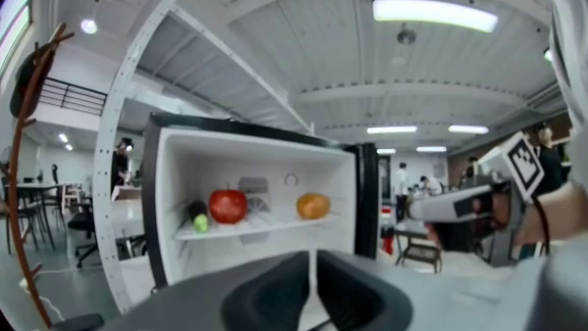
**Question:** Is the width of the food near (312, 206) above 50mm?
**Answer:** Yep

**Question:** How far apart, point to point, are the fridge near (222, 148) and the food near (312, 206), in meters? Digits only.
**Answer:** 0.220

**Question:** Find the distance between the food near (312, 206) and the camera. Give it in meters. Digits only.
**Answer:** 0.335

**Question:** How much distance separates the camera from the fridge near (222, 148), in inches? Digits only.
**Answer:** 10.4

